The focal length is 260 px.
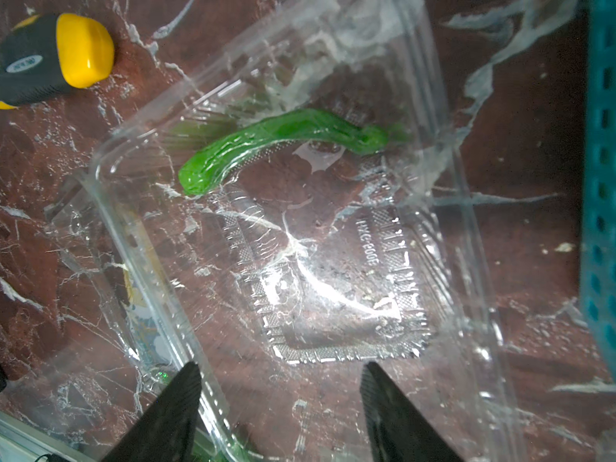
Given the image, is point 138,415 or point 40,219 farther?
point 138,415

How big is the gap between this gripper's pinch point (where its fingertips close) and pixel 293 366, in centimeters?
9.6

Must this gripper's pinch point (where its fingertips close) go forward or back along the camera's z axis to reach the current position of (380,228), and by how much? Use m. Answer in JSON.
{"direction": "forward", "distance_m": 0.042}

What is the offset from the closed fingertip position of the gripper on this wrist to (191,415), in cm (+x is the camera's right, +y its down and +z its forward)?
(-2.9, 0.9, -1.1)

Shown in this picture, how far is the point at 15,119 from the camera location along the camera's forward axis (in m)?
0.17

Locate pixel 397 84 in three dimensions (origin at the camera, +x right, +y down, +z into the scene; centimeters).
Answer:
(3.7, -5.9, 11.5)

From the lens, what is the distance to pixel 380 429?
84 mm

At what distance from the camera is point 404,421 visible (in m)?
0.07

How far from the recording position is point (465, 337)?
14.5 centimetres

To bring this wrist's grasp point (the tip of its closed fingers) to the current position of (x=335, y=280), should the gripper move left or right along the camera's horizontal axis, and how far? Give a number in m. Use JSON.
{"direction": "right", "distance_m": 0.025}

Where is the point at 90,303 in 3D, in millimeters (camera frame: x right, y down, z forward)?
(-205, 64, 223)

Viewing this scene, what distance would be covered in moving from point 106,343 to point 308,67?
0.951 feet

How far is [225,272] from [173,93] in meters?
0.11

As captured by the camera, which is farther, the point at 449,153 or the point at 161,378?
the point at 161,378

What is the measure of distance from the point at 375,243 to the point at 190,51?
5.35 inches

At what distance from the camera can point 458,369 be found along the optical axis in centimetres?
15.2

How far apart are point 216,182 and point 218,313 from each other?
0.09 m

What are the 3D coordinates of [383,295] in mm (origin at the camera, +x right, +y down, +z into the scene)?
(40, 33, 149)

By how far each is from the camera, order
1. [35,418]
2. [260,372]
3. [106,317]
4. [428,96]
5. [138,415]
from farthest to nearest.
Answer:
1. [35,418]
2. [138,415]
3. [106,317]
4. [260,372]
5. [428,96]

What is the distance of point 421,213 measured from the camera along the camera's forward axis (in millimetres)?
130

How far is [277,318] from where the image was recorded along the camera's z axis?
173 mm

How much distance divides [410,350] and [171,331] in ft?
0.59

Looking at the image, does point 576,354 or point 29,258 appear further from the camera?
point 29,258

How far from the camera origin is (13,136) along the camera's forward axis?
18.1 cm

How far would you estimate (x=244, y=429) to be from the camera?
220 millimetres

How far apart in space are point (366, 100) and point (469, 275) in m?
0.09

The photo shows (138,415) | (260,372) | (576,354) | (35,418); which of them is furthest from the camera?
(35,418)
